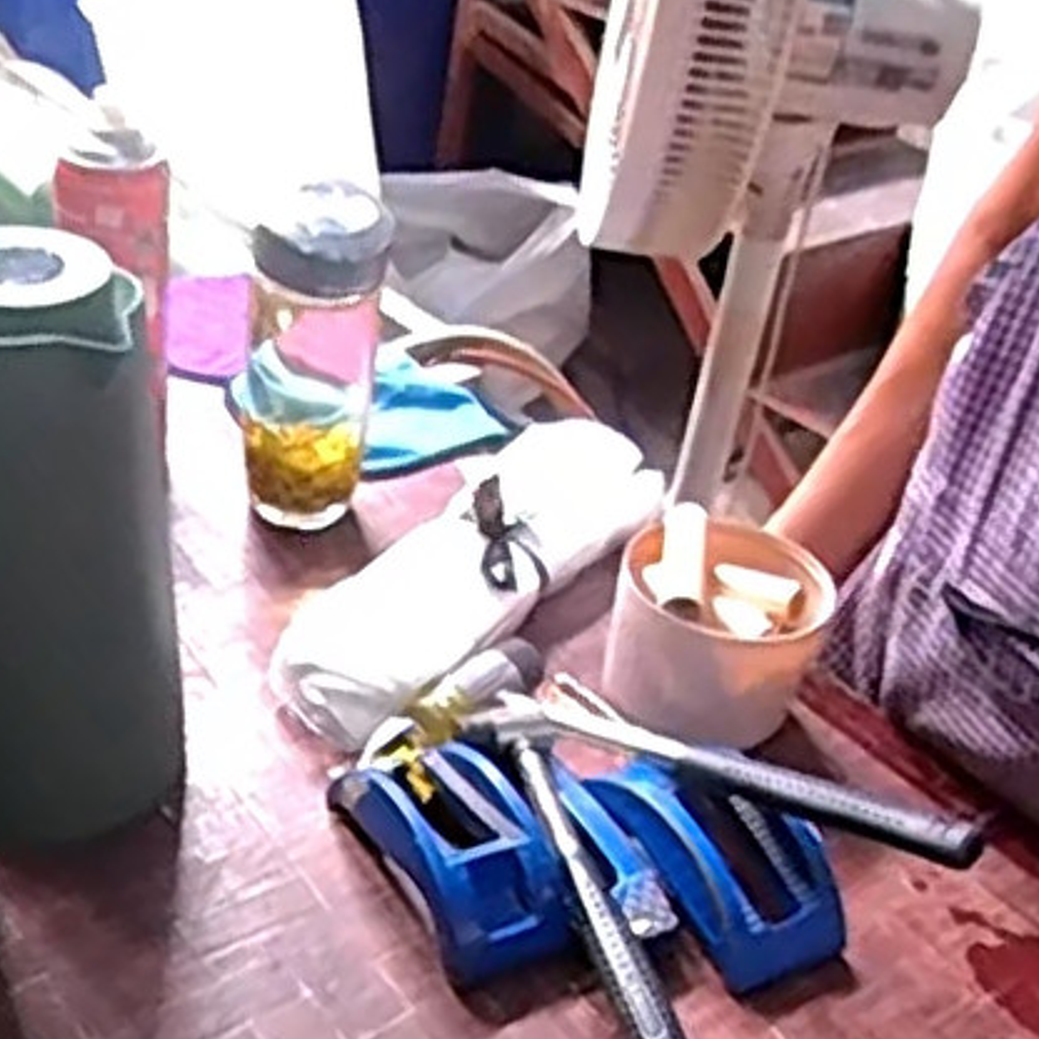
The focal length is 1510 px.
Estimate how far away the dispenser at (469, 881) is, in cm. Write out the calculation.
Edge pixels: (371, 765), (514, 974)
Actual span ≈ 11.4 cm
Span in pixels = √((514 − 371)² + (974 − 765)²) = 253 px
Distance from the camera = focal length × actual span / span in pixels = 1510 × 11.4 / 253 = 68.0 cm
